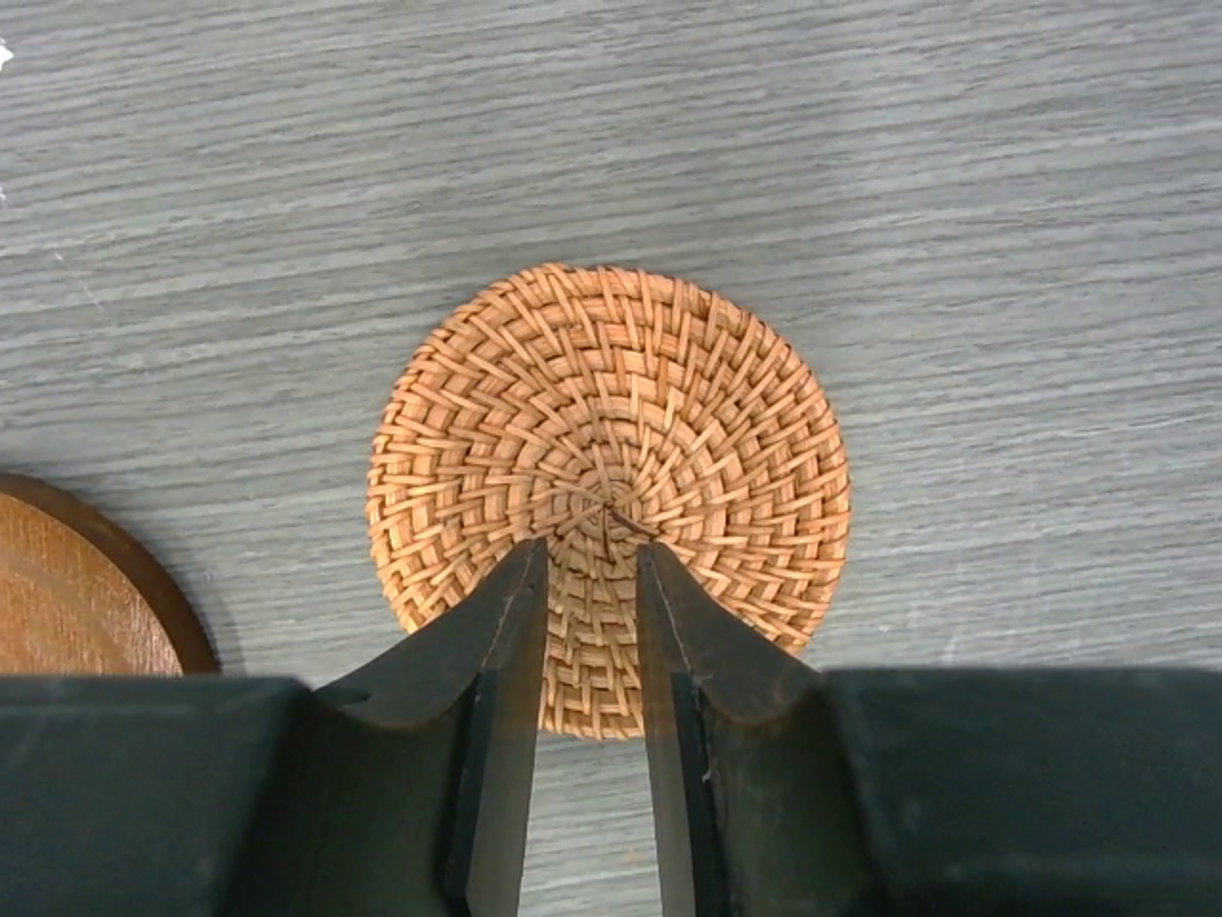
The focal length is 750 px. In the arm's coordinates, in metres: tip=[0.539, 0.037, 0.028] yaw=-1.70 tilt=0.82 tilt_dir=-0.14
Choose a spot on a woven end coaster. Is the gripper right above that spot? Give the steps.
Woven end coaster: pixel (608, 409)
Where the gripper would land: (589, 554)
Gap right in the image ~ 0.004 m
Gap up in the image ~ 0.030 m
Image right, in the arm's axes = (cos(yaw), sin(yaw)) = (cos(-1.70), sin(-1.70)) = (-0.129, -0.992)
Image up, in the arm's axes = (-sin(yaw), cos(yaw)) = (0.992, -0.129)
Move = gap right * image right + gap up * image up = 0.004 * (-0.129, -0.992) + 0.030 * (0.992, -0.129) = (0.029, -0.008) m
New position = tip + move = (0.539, 0.037) + (0.029, -0.008) = (0.568, 0.029) m
Distance to move = sqrt(0.029**2 + (-0.008)**2) = 0.030 m
Lined up (within 0.02 m)? 0.030 >= 0.02, so no
